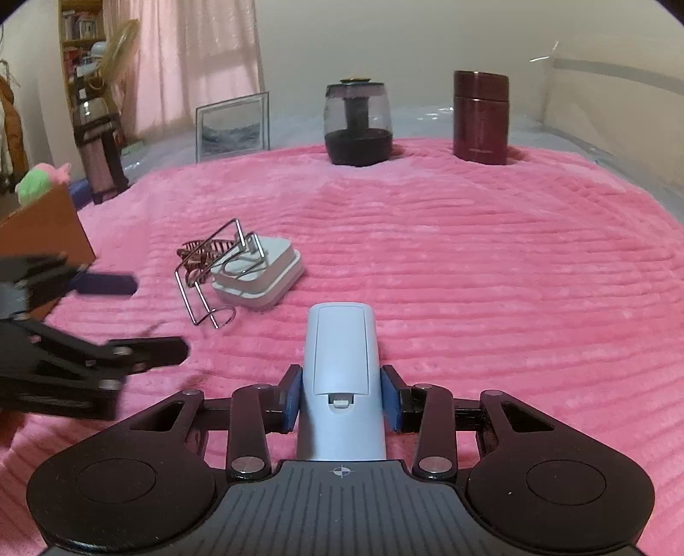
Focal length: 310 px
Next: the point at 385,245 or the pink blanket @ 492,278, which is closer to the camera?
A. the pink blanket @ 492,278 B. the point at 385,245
A.

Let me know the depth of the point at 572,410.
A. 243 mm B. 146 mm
B.

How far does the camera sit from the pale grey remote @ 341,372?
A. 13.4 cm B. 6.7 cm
A.

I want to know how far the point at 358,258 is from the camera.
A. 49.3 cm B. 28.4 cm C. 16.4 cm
B.

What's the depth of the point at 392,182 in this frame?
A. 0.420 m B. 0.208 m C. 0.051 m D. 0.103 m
A.

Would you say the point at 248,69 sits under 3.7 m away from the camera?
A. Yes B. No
A.

